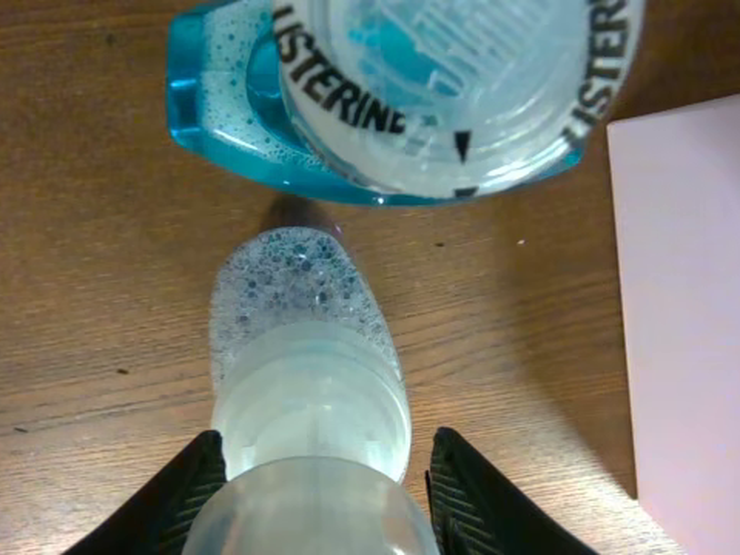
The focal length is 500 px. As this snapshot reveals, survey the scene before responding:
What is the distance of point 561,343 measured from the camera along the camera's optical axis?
0.240 meters

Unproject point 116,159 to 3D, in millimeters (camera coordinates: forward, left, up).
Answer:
(204, 107, 50)

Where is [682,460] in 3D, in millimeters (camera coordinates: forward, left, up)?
(217, -130, -76)

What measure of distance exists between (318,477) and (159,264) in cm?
17.2

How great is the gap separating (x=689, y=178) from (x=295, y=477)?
17.6 cm

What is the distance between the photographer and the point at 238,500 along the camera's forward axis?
6.7 centimetres

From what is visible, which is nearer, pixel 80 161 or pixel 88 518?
pixel 80 161

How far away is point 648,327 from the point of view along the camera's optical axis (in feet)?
0.727

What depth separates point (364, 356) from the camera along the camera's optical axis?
0.113 m

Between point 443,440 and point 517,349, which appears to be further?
point 517,349

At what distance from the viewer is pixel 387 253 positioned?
223 millimetres

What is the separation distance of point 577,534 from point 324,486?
0.248 m

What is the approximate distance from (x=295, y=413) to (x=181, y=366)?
0.149 m

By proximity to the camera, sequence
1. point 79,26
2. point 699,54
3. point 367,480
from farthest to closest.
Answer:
point 699,54
point 79,26
point 367,480

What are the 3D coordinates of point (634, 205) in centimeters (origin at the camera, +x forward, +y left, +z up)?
(21.5, -10.9, 3.0)

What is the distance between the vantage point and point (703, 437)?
19.9 centimetres

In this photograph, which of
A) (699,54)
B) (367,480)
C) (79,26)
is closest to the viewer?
(367,480)

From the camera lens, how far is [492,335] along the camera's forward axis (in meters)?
0.236

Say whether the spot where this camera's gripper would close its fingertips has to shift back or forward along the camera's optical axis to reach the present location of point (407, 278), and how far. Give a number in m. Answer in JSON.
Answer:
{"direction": "forward", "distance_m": 0.132}

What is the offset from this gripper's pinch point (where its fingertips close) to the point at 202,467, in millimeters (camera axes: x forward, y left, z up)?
(-18, 18, 4)

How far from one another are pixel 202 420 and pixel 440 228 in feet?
0.462

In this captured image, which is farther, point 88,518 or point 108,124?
point 88,518

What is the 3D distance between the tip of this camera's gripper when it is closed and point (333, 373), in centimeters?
1.7

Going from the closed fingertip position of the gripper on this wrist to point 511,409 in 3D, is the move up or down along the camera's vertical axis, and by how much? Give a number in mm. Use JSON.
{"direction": "down", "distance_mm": 29}

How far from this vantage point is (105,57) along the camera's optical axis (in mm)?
196

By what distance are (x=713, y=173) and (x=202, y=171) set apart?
0.614 ft

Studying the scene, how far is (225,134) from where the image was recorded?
0.079 meters
